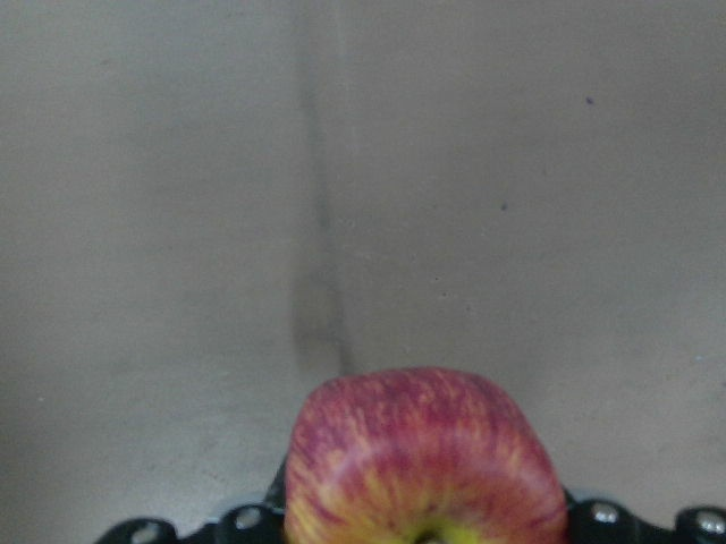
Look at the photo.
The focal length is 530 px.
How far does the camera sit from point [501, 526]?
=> around 10.8 centimeters
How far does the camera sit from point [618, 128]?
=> around 17.9 centimeters
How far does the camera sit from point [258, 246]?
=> around 17.7 centimeters
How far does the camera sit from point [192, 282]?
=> around 17.7 centimeters
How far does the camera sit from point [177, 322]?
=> around 17.7 centimeters
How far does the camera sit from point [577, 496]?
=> around 12.0 centimeters
